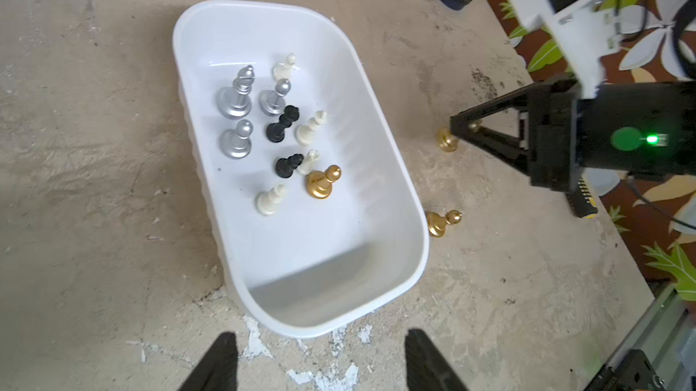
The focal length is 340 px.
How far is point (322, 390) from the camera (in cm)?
25.7
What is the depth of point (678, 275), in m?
0.562
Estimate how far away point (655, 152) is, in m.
0.214
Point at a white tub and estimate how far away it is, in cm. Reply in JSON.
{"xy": [321, 262], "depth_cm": 29.5}
